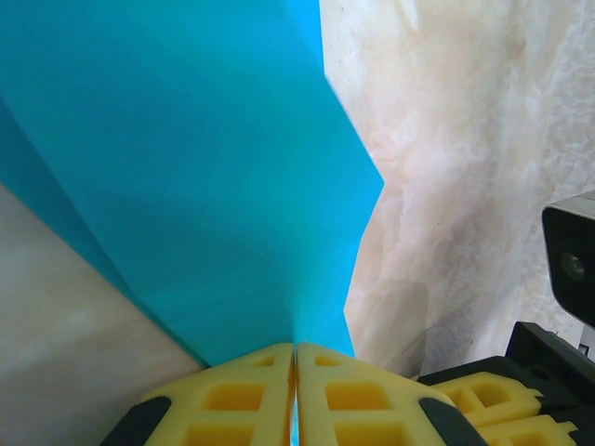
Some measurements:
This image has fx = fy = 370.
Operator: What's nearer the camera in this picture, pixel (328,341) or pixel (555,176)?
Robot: Pixel (328,341).
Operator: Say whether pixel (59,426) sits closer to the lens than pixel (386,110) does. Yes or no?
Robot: Yes.
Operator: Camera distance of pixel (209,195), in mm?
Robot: 67 mm.
